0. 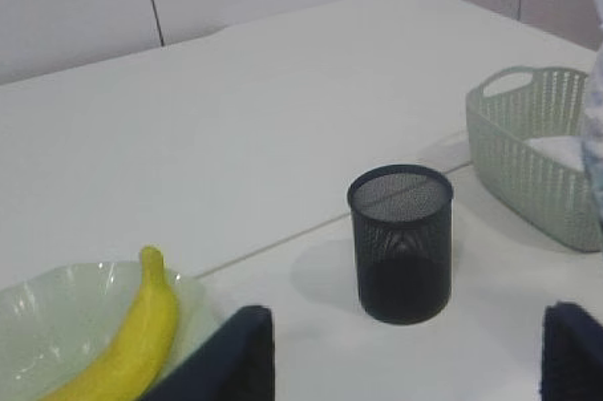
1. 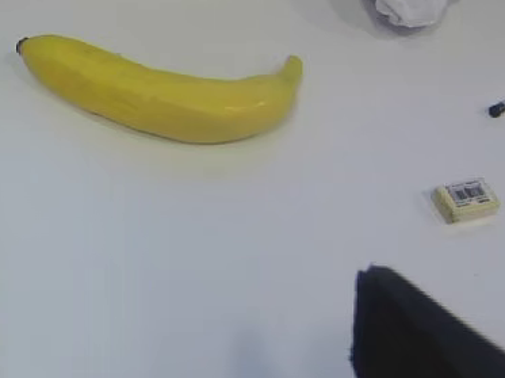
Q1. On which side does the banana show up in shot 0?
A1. left

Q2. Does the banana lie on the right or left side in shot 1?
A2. left

